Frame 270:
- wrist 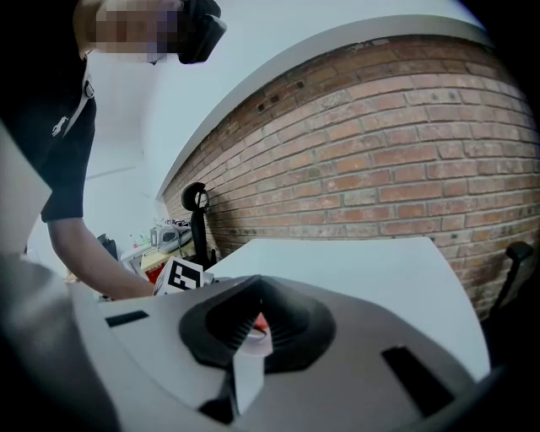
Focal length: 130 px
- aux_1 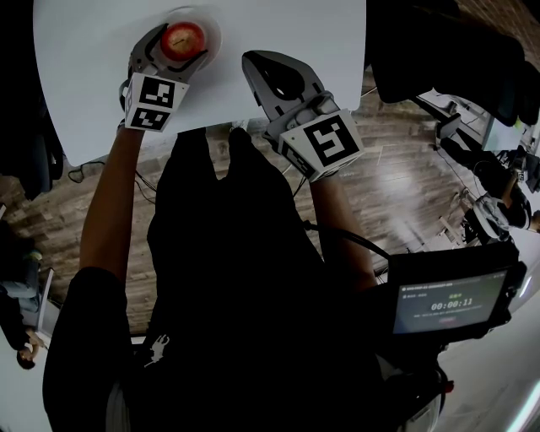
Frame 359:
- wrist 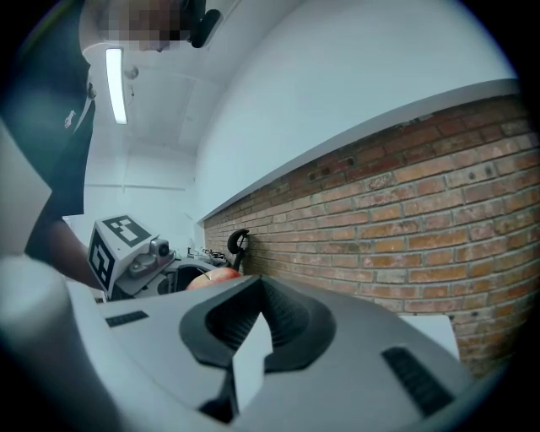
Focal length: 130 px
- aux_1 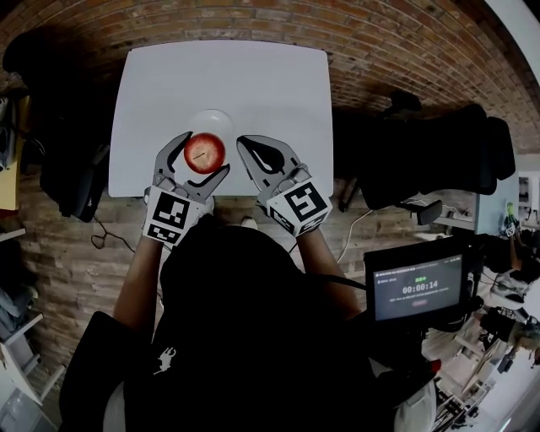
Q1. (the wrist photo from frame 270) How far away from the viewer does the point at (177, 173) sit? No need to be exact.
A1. Approximately 1103mm

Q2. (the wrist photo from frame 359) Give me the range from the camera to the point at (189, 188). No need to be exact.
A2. Approximately 2206mm

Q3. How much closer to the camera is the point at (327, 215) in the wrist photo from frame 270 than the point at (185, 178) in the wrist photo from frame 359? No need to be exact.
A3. 1735mm

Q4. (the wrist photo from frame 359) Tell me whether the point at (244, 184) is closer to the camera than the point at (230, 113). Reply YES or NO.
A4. YES

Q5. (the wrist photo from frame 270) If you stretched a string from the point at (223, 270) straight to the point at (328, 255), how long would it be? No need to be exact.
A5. Approximately 392mm

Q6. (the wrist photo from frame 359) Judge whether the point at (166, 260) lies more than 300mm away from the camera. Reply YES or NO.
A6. NO

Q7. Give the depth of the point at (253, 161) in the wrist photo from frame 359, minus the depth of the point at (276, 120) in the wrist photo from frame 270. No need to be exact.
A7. 278mm

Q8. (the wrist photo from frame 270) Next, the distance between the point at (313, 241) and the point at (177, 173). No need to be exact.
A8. Approximately 1366mm

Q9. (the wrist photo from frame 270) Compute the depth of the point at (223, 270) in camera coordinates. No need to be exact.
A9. Approximately 473mm

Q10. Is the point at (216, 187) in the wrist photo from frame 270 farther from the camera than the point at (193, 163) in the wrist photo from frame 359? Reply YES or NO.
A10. NO

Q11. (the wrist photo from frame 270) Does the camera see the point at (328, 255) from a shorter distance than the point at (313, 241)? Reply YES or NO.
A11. YES

